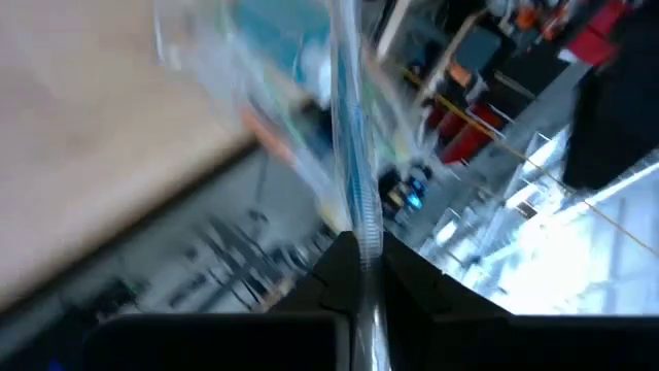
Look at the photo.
How far is the surface at x=438, y=218 from where the picture was taken? Tell me briefly.
=> Around 5.40m.
In terms of distance from the camera, does the surface at x=74, y=51 exceed the surface at x=426, y=218?
=> No
depth of the surface at x=25, y=200
Tell me briefly.
=> 0.23m or so.
Relative to the camera, is the surface at x=98, y=217 farther off than the surface at x=597, y=45?
=> No
